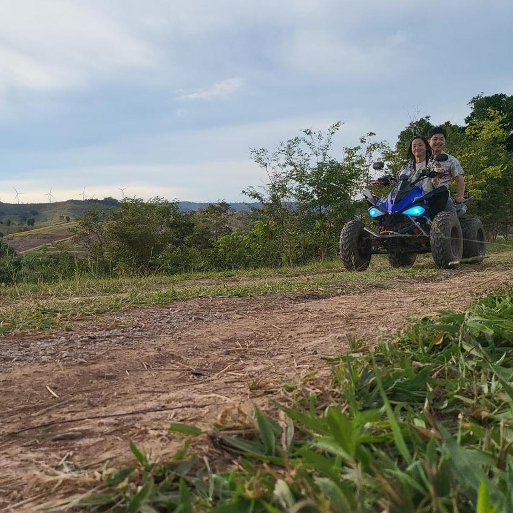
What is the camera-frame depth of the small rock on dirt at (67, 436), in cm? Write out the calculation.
Edges: (51, 437), (83, 434)
Real span across the line of sight: about 9.8 cm
Apparent span = sqrt((83 - 51)^2 + (437 - 434)^2) = 32 px
Focal length: about 510 px
Distance = focal length * real span / apparent span = 510 * 9.8 / 32 = 156.2 cm
